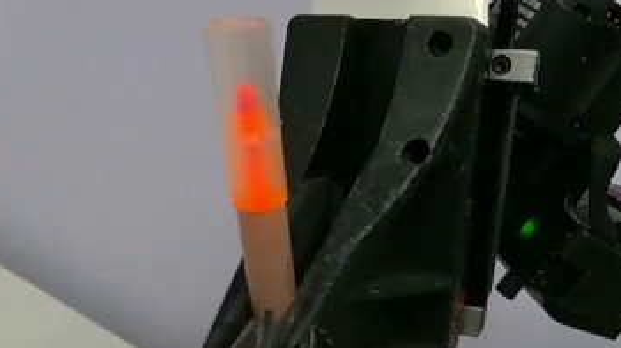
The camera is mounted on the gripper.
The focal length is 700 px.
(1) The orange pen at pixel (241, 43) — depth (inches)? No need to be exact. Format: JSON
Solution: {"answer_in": 5}
